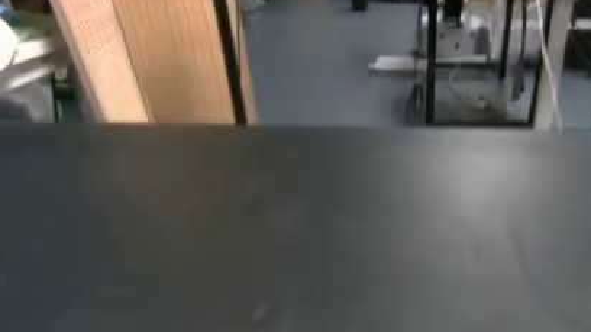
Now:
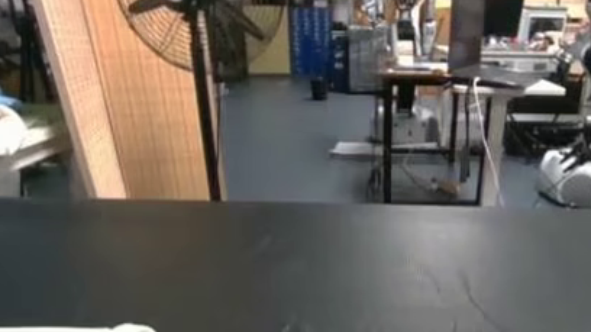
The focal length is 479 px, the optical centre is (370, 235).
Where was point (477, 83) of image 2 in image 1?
out of view
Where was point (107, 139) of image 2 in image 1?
[121, 55]
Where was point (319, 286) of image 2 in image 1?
[317, 242]
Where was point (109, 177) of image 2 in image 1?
[123, 98]
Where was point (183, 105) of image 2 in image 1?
[205, 14]
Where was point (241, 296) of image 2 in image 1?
[212, 255]
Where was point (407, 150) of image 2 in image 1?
[454, 64]
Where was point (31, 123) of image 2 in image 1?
[26, 35]
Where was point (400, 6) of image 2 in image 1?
out of view
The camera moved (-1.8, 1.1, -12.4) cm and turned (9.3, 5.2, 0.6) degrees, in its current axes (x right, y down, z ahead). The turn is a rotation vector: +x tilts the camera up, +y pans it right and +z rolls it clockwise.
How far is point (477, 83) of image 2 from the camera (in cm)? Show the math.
Same point in image 1: out of view, so can't triangulate
Estimated depth: about 148.9 cm
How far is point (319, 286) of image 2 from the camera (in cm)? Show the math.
Same point in image 1: (317, 242)
Lens distortion: small
Without the rotation = (317, 242) rotated by (-9.3, -5.2, -0.6) degrees = (272, 322)
Parallax in x = 272 - 319 = -47 px
Pixels from centre = 272 - 370 = -98 px
Depth = (focal length * move right - pixels from centre * move ahead) / parallax = (479 * (-1.8) - (-98) * (-12.4)) / (-47) = (-862.2 - 1215.2) / (-47) = -2077.4 / (-47) = 44.2 cm
